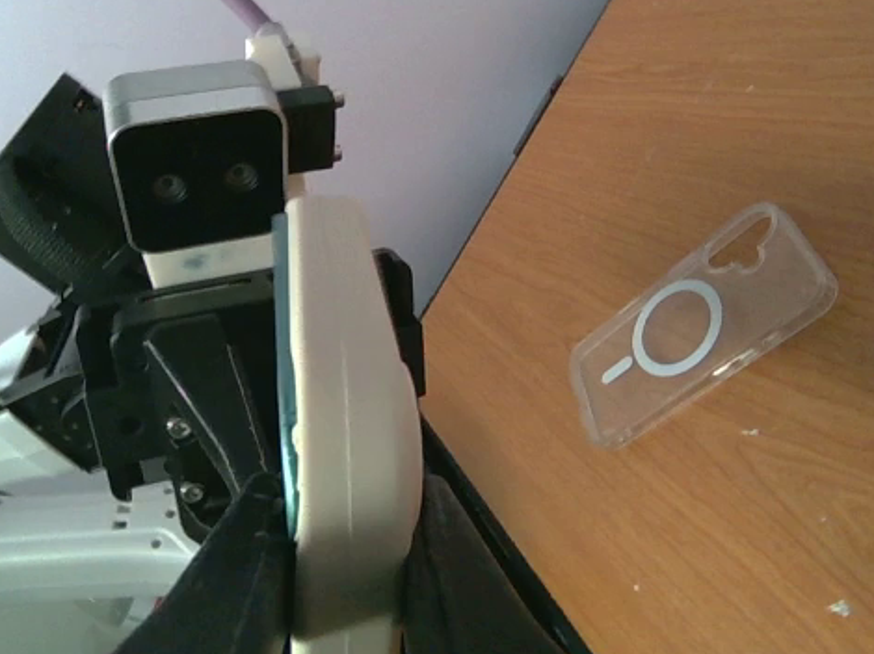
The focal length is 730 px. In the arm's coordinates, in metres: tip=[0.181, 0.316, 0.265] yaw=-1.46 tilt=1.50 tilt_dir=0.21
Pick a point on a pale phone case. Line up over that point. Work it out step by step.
Pale phone case: pixel (705, 322)
Going straight down, the gripper lands: right of the image
Gap right in the image ≈ -0.031 m
Gap up in the image ≈ 0.232 m
Image right, in the arm's axes = (cos(yaw), sin(yaw)) = (cos(-1.46), sin(-1.46)) = (0.111, -0.994)
Image up, in the arm's axes = (-sin(yaw), cos(yaw)) = (0.994, 0.111)
Move = gap right × image right + gap up × image up = -0.031 × (0.111, -0.994) + 0.232 × (0.994, 0.111) = (0.227, 0.057) m
Goal = tip + move = (0.181, 0.316) + (0.227, 0.057) = (0.408, 0.373) m
Length of the move = √(0.227² + 0.057²) = 0.234 m
Lined up before moving (within 0.02 m)? 0.234 ≥ 0.02, so no
